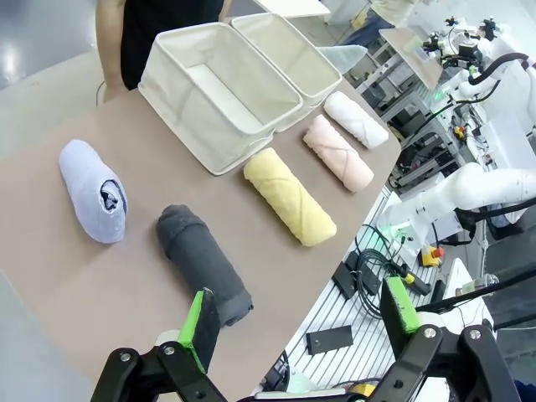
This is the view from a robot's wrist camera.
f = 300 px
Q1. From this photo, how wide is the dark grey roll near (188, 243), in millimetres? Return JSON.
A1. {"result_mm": 71}

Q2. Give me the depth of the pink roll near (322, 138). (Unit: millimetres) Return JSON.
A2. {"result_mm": 743}

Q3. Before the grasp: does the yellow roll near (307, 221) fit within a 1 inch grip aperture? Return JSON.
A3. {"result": false}

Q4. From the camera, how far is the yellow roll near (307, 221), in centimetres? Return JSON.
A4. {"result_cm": 59.0}

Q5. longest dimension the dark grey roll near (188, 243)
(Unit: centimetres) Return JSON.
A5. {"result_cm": 20.5}

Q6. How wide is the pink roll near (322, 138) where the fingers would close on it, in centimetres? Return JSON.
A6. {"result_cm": 7.6}

